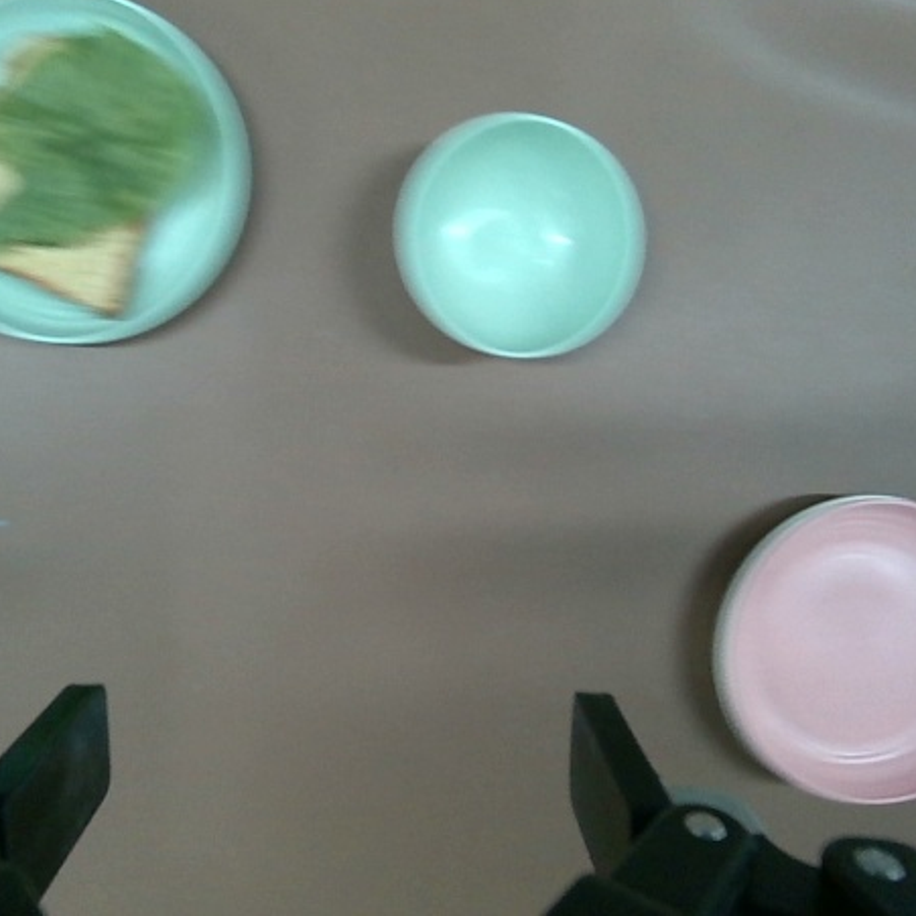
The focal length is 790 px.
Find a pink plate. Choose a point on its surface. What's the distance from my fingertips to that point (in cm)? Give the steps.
Where the fingertips would meet: at (340, 735), depth ≈ 16.4 cm
Pink plate: at (874, 667), depth ≈ 51.9 cm
Forward = object depth - fingertip depth = 51.9 - 16.4 = 35.5 cm
Right of the fingertips ≈ 33.2 cm
Down from the fingertips ≈ 9.1 cm
Straight-line distance = √(forward² + right² + down²) = √(35.5² + 33.2² + 9.1²) = 49.4 cm
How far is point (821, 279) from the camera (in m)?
0.52
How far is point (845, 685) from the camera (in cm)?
51.7
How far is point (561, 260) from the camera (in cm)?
48.2
